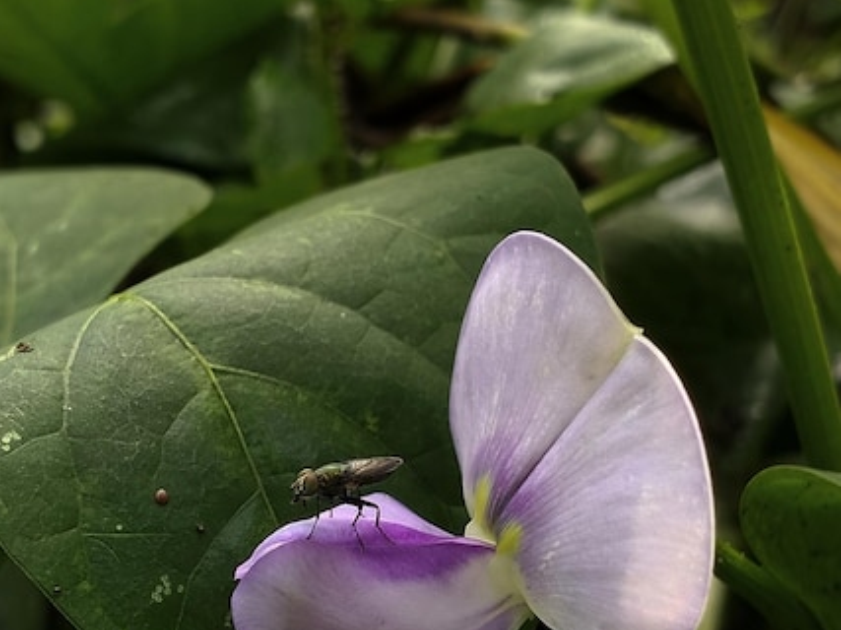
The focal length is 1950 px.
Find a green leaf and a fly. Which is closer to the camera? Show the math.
Green leaf: pixel (562, 71), depth: about 18.1 cm
Fly: pixel (343, 485), depth: about 12.3 cm
Depths: 12.3 < 18.1
Closer to the camera: fly
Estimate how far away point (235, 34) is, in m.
0.225
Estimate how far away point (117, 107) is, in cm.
22.7
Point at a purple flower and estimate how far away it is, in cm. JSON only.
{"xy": [528, 504], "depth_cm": 11.8}
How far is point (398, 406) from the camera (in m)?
0.135
